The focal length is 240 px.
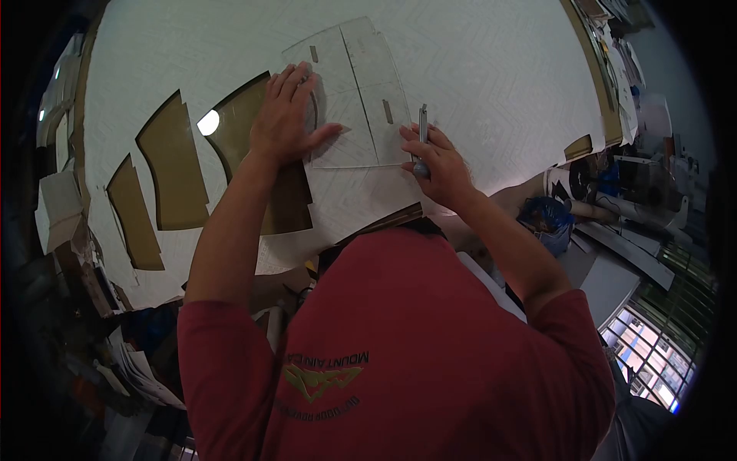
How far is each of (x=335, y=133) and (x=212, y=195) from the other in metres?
0.243

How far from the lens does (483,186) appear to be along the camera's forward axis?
15.52 inches

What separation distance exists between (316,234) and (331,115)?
19.7 cm

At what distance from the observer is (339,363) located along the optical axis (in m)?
0.185

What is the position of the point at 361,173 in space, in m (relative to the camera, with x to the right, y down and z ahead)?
(-0.005, -0.082, 0.374)

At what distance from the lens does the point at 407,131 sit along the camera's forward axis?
0.345m

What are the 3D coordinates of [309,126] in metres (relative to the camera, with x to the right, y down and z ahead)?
(-0.088, -0.156, 0.346)

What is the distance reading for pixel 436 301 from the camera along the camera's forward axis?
22.9 centimetres

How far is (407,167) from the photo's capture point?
37.1cm

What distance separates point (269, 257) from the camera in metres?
0.394

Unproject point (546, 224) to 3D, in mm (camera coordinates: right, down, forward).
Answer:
(1290, -3, 1303)

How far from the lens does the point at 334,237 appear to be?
1.283ft

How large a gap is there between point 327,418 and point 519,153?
0.514m

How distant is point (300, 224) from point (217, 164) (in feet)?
0.608

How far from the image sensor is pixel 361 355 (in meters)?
0.184

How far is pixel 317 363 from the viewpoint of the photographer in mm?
187
